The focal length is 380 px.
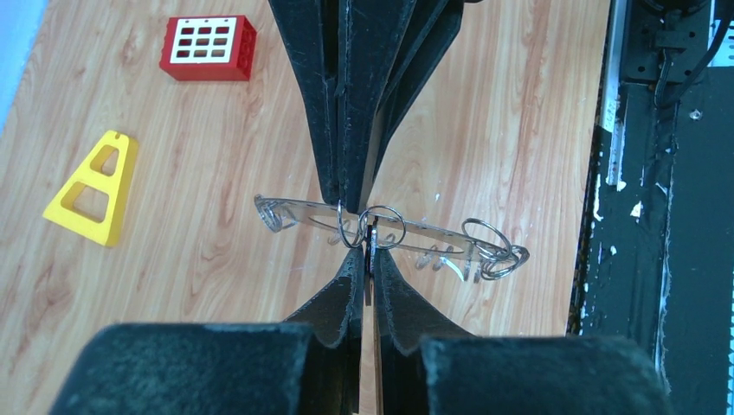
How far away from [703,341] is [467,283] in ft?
0.664

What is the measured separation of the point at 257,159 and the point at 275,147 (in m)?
0.025

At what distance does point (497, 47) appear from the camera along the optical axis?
39.5 cm

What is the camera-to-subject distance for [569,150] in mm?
366

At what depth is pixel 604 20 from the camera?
1.255 ft

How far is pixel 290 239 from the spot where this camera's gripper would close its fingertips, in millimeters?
262

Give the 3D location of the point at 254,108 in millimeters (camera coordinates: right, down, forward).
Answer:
(-137, -118, 430)

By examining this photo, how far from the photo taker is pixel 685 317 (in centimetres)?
32.4

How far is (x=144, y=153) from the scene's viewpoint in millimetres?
444

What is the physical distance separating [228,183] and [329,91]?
0.354 meters

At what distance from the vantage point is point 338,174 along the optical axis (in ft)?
0.382

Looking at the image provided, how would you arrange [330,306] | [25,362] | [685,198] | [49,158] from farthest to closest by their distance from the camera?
[49,158], [25,362], [685,198], [330,306]

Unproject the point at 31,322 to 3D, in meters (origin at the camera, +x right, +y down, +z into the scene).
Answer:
(-0.398, 0.129, 0.430)

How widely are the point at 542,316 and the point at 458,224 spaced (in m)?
0.115

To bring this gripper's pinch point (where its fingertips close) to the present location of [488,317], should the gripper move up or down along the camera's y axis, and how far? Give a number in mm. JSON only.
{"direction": "down", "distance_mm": 83}

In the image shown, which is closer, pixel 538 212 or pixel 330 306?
pixel 330 306

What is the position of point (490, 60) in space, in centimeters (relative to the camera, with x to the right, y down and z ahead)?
(12.3, -15.9, 39.4)

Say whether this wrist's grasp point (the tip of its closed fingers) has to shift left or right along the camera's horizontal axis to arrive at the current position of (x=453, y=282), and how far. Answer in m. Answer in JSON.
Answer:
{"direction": "right", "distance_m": 0.078}

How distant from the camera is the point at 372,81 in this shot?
9.4cm

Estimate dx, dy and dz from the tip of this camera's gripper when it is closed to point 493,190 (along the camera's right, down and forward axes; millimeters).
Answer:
(121, -38, 222)

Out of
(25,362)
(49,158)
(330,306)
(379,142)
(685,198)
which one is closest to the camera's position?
(330,306)

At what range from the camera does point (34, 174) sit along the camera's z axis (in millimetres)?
464

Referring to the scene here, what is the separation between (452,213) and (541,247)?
0.294ft

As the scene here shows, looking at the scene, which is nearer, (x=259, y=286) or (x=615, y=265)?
(x=615, y=265)

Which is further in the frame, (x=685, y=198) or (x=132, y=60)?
(x=132, y=60)

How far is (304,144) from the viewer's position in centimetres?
41.2
